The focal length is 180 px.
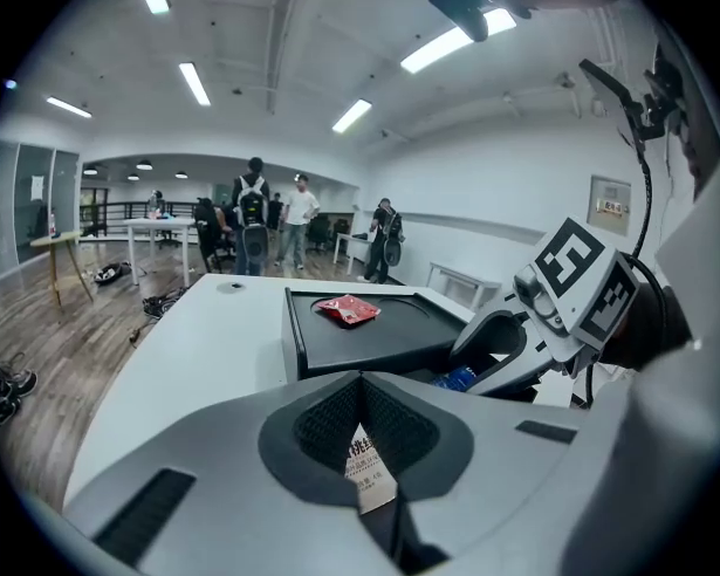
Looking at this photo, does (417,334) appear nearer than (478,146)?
Yes

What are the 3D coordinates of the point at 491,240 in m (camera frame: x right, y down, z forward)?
(1.687, -0.606, 1.938)

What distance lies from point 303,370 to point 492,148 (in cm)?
313.8

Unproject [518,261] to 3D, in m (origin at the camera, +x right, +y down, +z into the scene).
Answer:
(1.852, -0.302, 1.663)

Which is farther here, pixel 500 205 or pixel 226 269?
pixel 226 269

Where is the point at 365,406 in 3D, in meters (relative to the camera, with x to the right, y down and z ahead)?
(0.004, 0.071, 0.095)

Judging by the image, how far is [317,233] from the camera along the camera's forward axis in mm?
4694

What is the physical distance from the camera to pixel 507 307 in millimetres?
161

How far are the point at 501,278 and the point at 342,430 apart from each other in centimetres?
248.7

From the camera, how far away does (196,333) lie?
0.199m

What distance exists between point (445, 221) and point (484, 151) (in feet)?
3.955

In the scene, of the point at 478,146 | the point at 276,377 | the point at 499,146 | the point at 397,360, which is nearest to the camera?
the point at 397,360

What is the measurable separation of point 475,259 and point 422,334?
247.2 cm

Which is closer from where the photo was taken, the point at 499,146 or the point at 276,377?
the point at 276,377

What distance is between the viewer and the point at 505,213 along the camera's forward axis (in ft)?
5.696

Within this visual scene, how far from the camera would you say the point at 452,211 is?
7.808 ft

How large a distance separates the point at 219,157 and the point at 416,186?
4380mm

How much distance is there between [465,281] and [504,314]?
6.383 feet

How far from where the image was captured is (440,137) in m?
2.354

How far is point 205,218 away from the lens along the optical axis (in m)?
1.638

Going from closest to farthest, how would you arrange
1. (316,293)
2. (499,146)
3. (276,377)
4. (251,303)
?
(276,377) → (316,293) → (251,303) → (499,146)

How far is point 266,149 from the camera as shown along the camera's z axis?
2999 millimetres

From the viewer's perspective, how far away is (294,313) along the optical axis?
16.8 cm
